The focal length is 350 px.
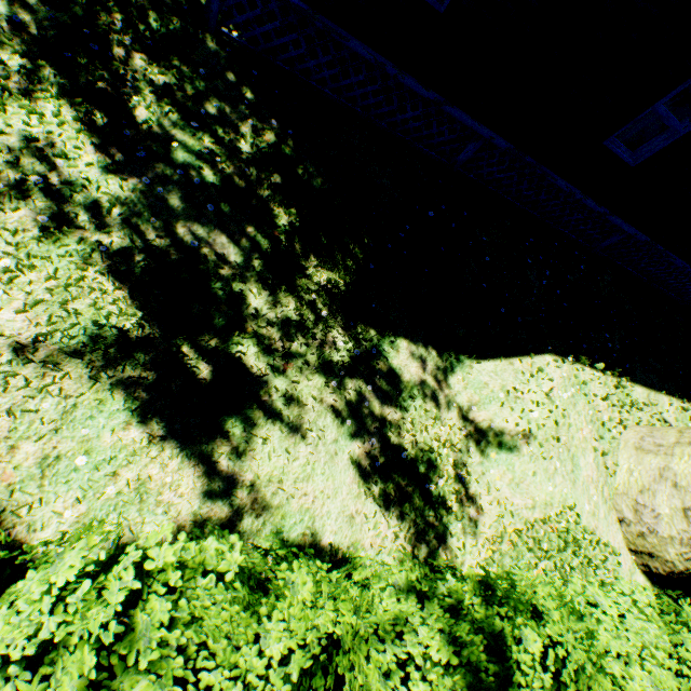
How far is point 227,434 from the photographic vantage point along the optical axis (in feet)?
12.4

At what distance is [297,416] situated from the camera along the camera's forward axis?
4203 millimetres

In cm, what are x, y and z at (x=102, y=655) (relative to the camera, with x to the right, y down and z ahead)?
(-115, 146, 163)

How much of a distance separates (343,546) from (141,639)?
2636 millimetres

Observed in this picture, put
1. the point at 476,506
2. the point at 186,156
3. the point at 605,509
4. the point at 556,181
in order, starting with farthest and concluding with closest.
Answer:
the point at 556,181 > the point at 605,509 > the point at 476,506 > the point at 186,156

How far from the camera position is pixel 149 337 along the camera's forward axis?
366cm

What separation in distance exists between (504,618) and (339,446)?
7.47 ft

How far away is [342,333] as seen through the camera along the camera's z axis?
4.88 m

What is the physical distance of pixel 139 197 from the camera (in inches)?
163

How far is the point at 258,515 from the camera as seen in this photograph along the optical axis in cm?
367

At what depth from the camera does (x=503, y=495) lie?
5055 millimetres

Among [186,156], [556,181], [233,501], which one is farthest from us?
[556,181]

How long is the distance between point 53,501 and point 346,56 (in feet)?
23.5

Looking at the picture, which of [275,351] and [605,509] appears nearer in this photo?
[275,351]

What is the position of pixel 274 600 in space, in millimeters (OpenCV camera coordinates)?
(-447, 1615, 2186)

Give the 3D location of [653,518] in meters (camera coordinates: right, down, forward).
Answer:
(4.81, 2.70, 5.39)

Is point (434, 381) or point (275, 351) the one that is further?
point (434, 381)

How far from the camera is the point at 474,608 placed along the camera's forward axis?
2.85 meters

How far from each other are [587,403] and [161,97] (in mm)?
8394

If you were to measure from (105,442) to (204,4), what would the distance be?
683 centimetres

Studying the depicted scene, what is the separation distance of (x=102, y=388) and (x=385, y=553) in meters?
3.65

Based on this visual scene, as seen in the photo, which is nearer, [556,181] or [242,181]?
[242,181]

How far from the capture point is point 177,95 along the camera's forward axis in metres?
4.82
